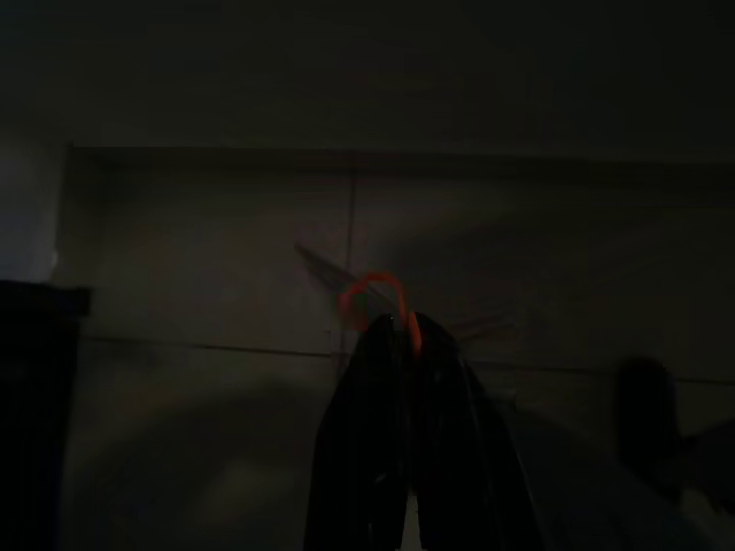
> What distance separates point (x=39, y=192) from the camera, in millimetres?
Approximately 582 mm.
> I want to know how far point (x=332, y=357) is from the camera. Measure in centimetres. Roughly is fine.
Approximately 64 cm.
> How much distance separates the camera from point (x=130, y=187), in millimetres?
Approximately 728 mm.
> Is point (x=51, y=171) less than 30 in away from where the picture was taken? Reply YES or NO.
YES.
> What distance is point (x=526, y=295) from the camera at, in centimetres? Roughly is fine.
Approximately 62 cm.
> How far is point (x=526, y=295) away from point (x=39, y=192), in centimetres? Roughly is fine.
Approximately 65 cm.
